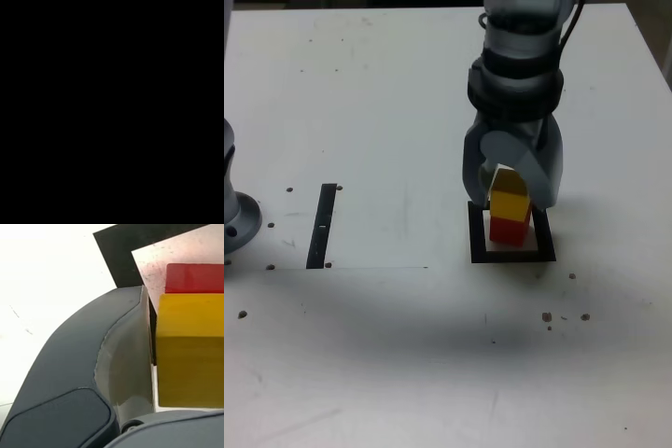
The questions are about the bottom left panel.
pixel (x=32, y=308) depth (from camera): 22 cm
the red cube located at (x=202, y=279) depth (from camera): 16 cm
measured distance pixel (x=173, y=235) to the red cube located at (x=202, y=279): 3 cm
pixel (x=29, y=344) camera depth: 24 cm
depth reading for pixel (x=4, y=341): 24 cm
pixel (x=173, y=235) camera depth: 18 cm
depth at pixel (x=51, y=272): 20 cm
